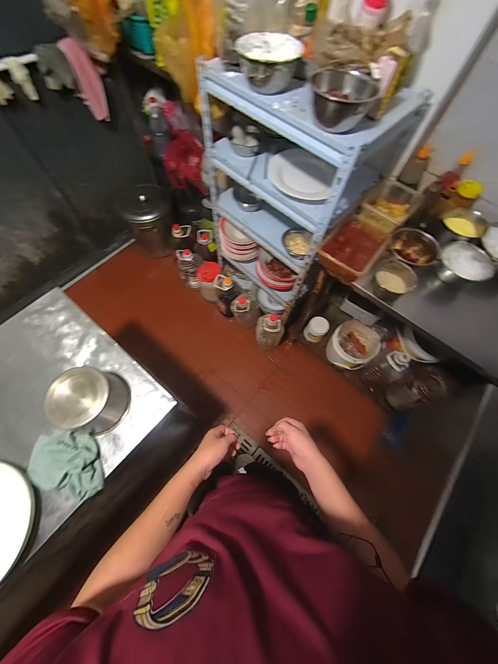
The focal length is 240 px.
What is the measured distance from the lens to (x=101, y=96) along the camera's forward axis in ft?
4.132

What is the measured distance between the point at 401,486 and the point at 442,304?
3.444 ft

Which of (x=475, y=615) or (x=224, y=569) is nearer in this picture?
(x=224, y=569)

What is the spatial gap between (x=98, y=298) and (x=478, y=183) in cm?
227.0

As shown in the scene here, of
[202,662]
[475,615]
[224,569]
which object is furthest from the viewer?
[475,615]

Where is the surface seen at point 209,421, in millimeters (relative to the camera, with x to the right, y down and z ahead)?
(-242, 542, 1443)

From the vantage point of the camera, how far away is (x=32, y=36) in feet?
3.348

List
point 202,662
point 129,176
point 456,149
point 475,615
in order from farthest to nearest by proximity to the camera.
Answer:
point 129,176, point 456,149, point 475,615, point 202,662

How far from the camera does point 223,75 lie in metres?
0.737

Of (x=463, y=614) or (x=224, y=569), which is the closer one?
(x=224, y=569)

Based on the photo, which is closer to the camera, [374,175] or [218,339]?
[374,175]

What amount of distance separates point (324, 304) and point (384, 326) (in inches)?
15.65

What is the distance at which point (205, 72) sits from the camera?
0.743 meters

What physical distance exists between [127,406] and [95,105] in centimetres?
158.4

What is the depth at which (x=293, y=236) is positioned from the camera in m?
1.082

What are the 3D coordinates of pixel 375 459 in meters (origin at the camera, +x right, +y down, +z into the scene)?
(0.770, 0.782, 1.459)

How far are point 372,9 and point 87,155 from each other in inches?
61.03

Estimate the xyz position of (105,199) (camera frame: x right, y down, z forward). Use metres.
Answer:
(-1.007, -0.933, 1.676)

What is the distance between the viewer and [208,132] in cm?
89.2

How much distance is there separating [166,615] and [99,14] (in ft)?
5.768

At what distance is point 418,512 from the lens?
1248mm

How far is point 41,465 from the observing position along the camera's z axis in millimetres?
612

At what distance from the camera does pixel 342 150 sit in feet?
2.021
